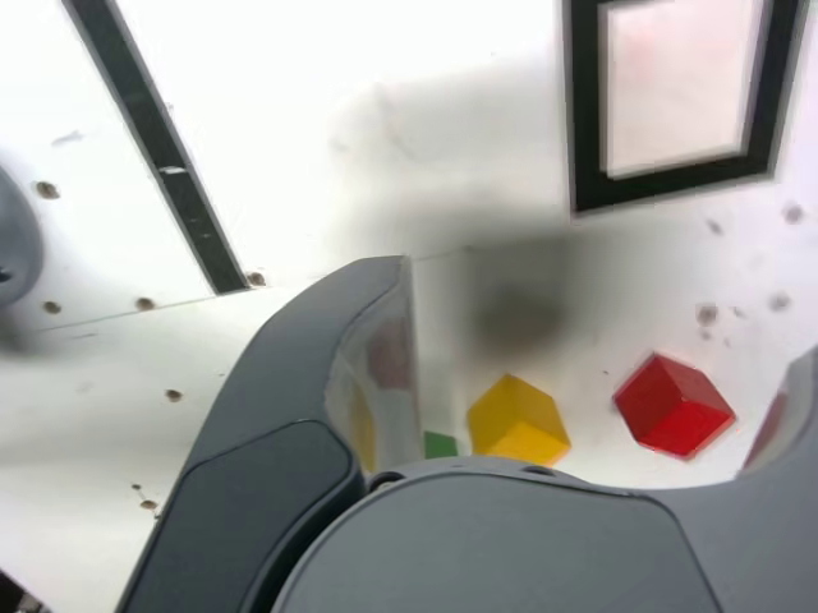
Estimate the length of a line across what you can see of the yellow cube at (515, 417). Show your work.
True span ≈ 5.7 cm
Edges: (469, 410), (564, 426)
Span in pixels = sqrt((564 - 469)^2 + (426 - 410)^2) = 96 px
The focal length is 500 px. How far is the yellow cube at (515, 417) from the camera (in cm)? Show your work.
Depth = focal length * true span / span in pixels = 500 * 5.7 / 96 = 29.7 cm
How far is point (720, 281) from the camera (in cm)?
26.9
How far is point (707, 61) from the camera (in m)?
0.21
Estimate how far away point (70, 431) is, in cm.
32.1
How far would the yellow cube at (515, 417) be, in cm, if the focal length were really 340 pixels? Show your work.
Depth = focal length * true span / span in pixels = 340 * 5.7 / 96 = 20.2 cm
